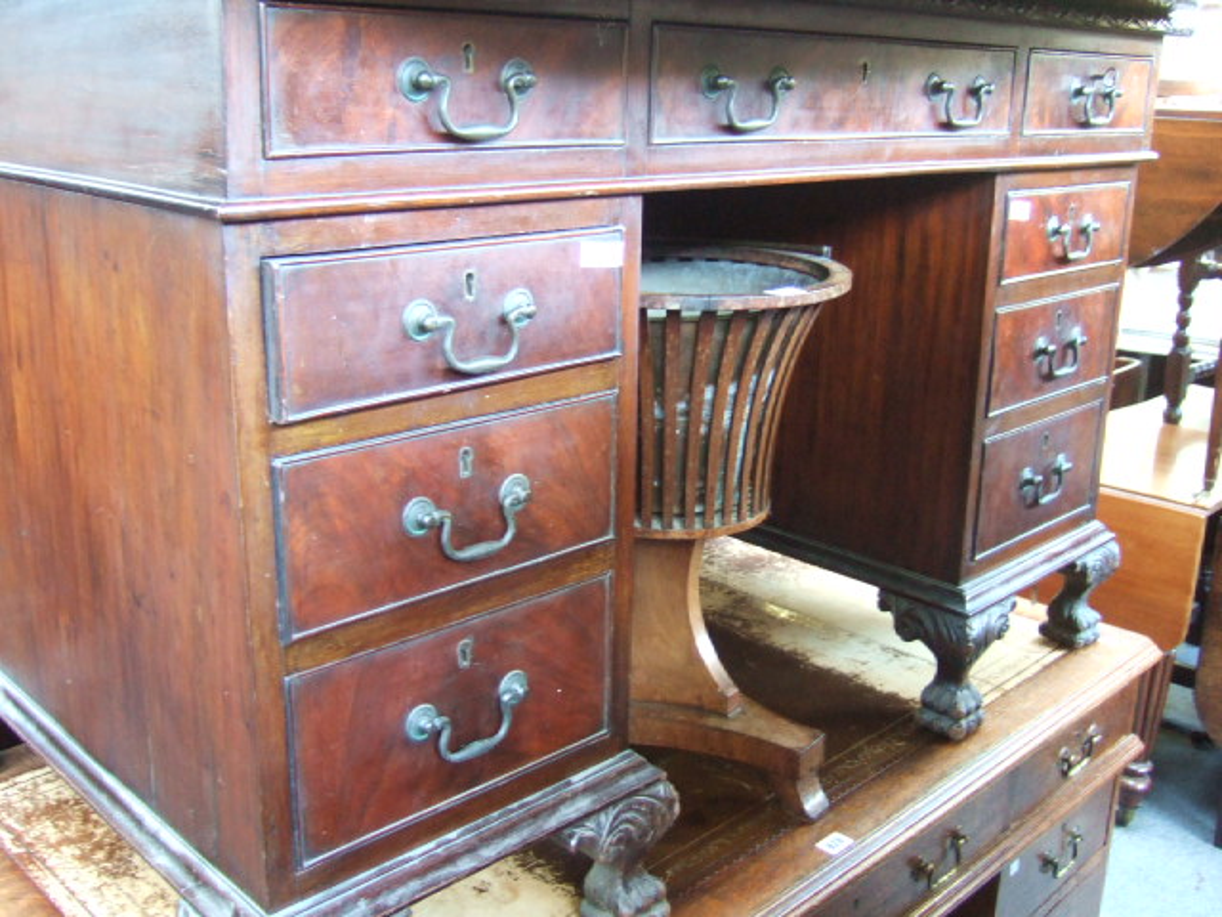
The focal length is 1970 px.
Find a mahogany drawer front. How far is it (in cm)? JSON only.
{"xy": [821, 88], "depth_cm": 202.3}
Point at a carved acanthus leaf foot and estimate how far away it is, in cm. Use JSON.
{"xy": [951, 658], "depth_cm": 245.5}
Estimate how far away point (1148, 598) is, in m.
3.221
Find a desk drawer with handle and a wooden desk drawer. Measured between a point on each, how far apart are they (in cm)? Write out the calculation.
Desk drawer with handle: at (438, 509), depth ≈ 175.6 cm
Wooden desk drawer: at (436, 318), depth ≈ 170.1 cm
Difference in the image plane ≈ 16.6 cm
Depth difference = 175.6 − 170.1 = 5.5 cm
Total distance = √(difference in the image plane² + depth difference²) = √(16.6² + 5.5²) = 17.5 cm
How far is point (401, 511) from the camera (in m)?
1.731
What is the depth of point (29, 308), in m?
1.859
